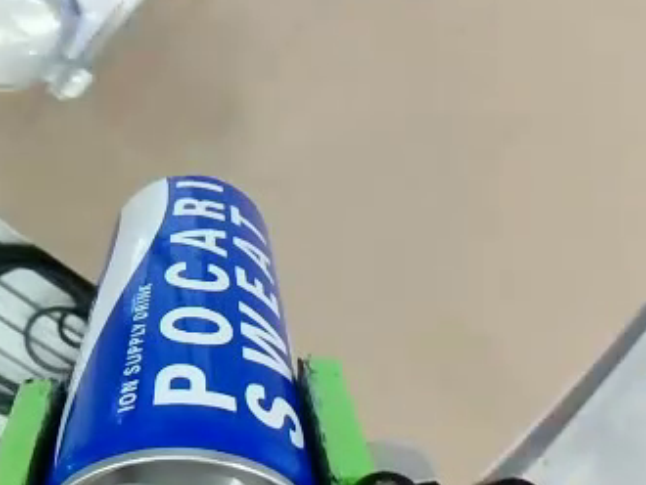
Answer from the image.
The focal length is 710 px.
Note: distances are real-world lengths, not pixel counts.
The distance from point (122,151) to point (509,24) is 28 cm.
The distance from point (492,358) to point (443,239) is 12 cm.
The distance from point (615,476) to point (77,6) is 160 cm.
